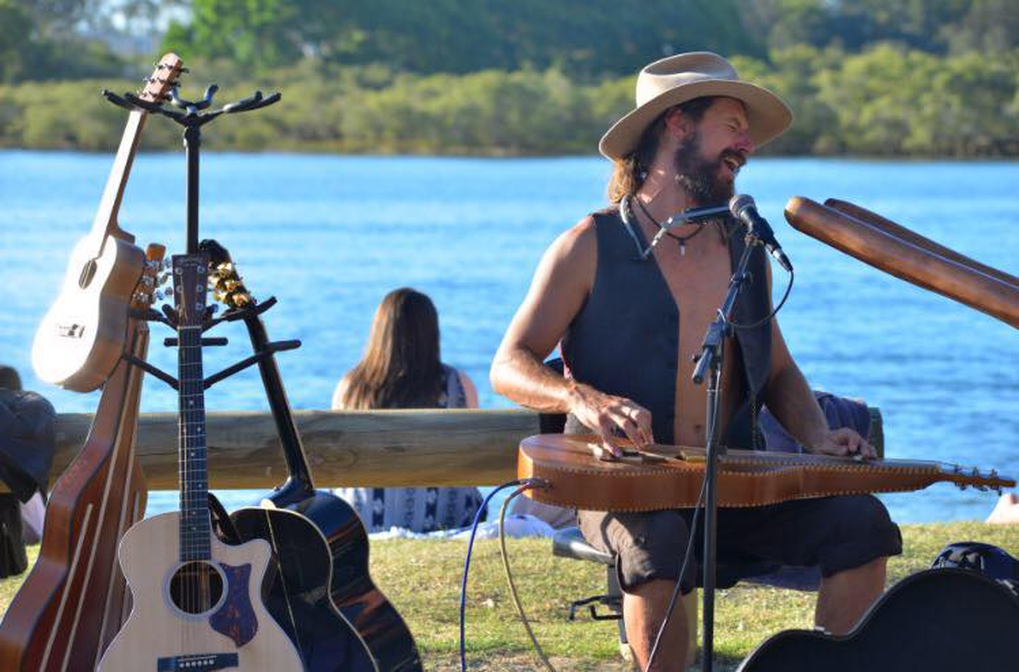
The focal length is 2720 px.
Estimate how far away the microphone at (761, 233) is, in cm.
573.4
